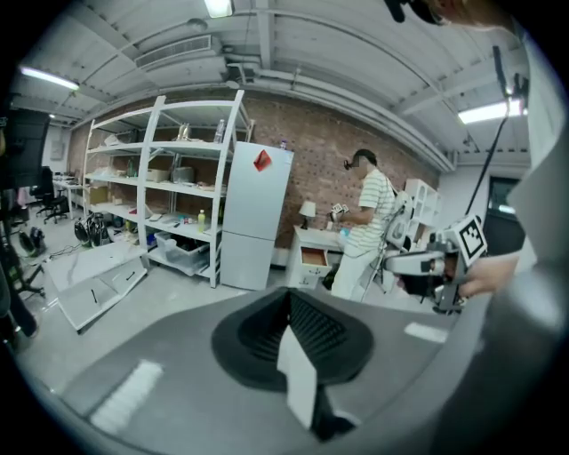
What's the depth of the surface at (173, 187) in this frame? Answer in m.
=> 1.049 m
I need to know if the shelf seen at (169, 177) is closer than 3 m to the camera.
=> Yes
